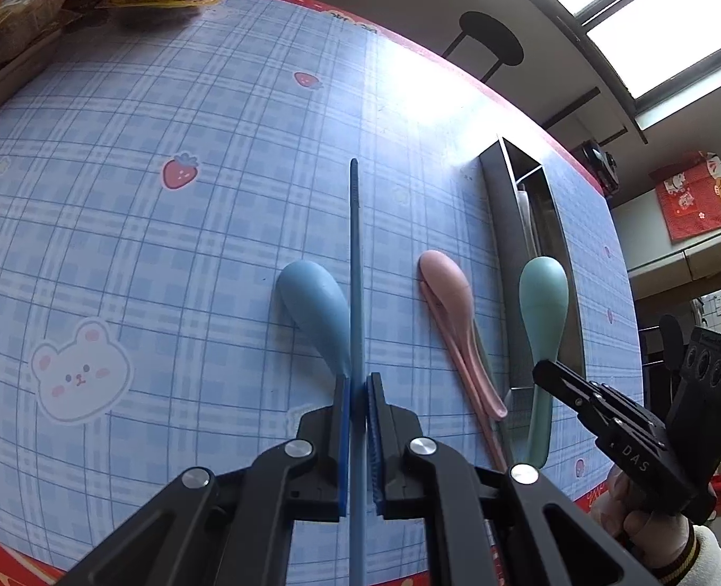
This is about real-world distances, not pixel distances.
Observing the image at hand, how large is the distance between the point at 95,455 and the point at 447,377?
0.792ft

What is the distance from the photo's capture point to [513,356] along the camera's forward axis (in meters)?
0.27

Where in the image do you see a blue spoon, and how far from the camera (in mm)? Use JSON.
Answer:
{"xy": [313, 310], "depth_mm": 185}

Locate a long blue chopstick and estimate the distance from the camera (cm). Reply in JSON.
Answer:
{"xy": [354, 262], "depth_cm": 14.5}

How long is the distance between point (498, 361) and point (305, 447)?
0.24 meters

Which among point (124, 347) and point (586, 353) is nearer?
point (124, 347)

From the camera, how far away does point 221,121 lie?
0.21m

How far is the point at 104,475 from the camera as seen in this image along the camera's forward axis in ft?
0.38

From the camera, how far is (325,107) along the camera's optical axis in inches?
10.28

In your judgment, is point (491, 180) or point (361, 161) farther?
point (491, 180)

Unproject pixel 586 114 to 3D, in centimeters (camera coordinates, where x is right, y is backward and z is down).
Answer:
(109.5, -113.5, -87.6)

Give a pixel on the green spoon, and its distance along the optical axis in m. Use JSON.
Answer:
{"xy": [544, 294], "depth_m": 0.194}

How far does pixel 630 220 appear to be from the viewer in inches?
57.00

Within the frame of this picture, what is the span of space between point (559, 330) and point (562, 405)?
0.18 m

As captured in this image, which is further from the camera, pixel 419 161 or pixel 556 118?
pixel 556 118

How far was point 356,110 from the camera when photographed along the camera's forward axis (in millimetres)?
278

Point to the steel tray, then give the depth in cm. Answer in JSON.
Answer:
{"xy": [501, 220], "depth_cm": 31.1}

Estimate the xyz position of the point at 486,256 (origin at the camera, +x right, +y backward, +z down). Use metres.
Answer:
(0.122, -0.301, -0.036)

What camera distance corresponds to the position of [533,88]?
1.09 meters

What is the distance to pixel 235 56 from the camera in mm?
233

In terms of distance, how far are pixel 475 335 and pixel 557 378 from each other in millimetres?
87
